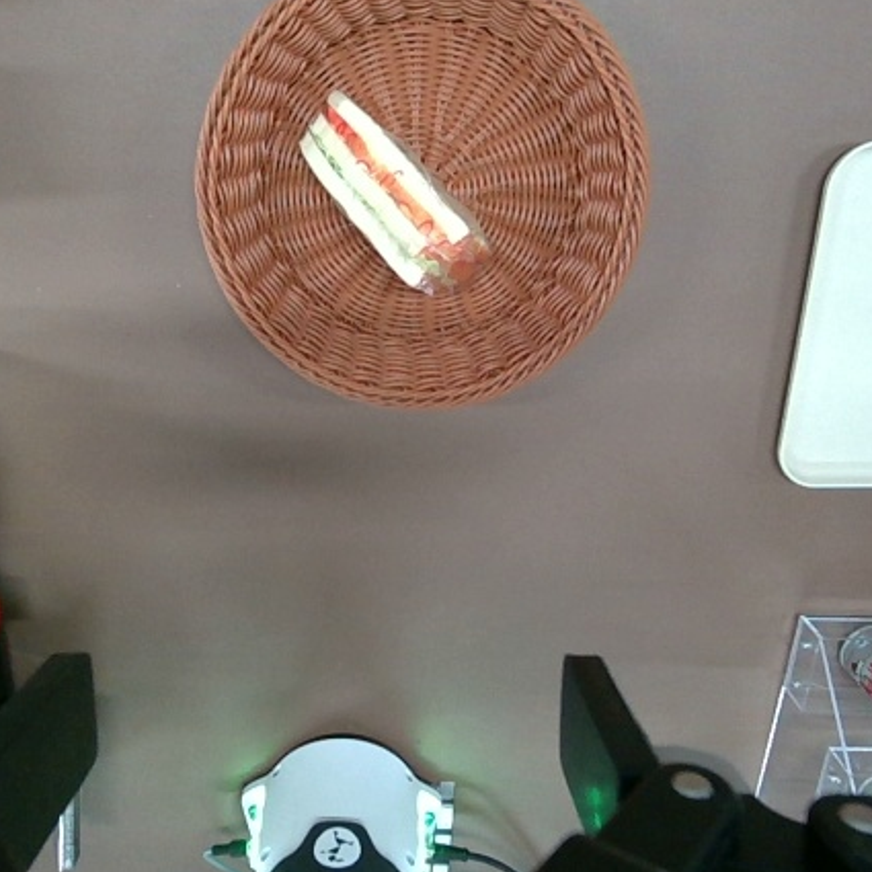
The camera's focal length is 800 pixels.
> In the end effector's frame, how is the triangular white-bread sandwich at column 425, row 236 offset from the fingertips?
right by 3.3 centimetres, up by 10.3 centimetres and forward by 31.7 centimetres
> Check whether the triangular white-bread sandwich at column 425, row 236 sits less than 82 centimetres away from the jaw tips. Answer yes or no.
yes
